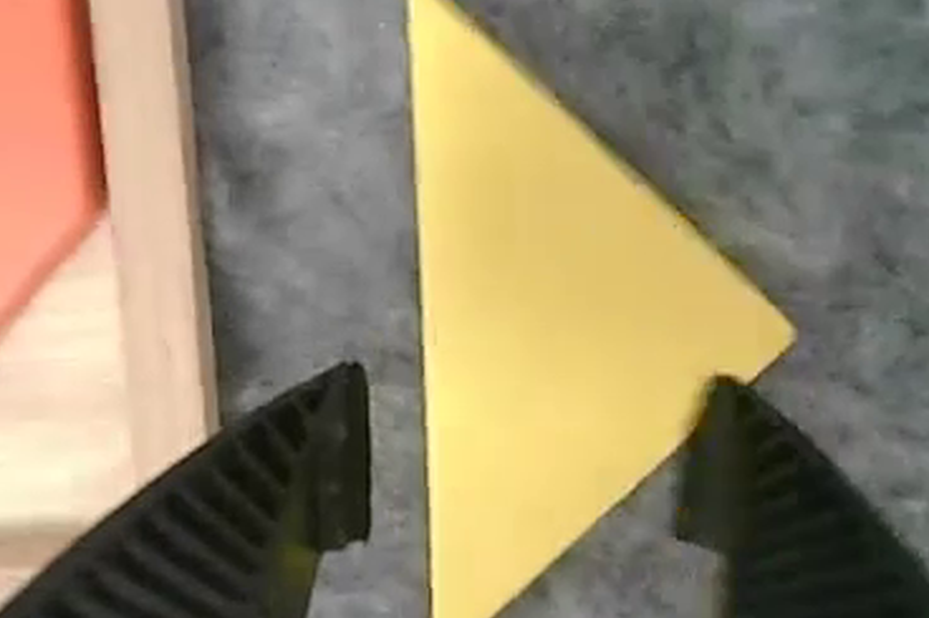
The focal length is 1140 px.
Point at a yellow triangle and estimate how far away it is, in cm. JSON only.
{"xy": [581, 319], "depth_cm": 15.0}
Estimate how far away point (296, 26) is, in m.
0.154
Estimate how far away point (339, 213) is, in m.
0.158
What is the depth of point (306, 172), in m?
0.157
